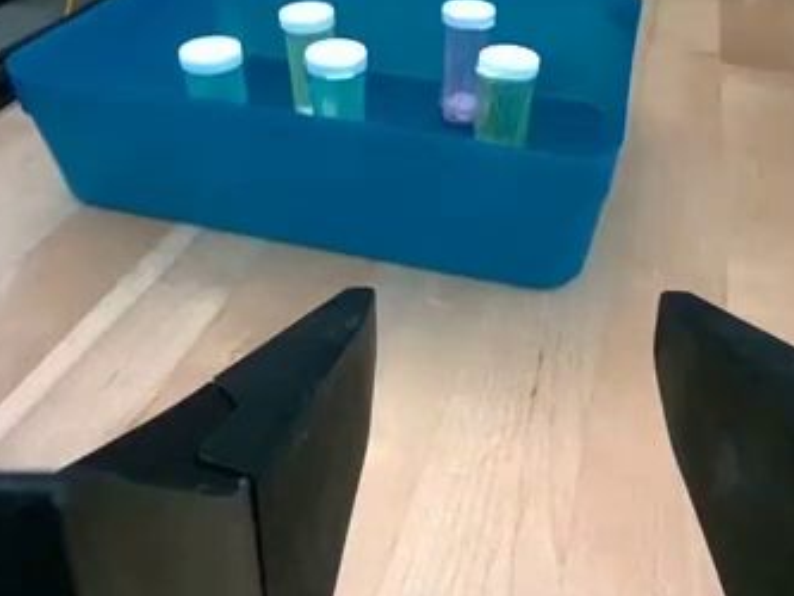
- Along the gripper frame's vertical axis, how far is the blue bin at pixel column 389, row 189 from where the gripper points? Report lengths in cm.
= down by 4.4
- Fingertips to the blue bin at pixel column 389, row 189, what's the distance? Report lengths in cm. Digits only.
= 19.4
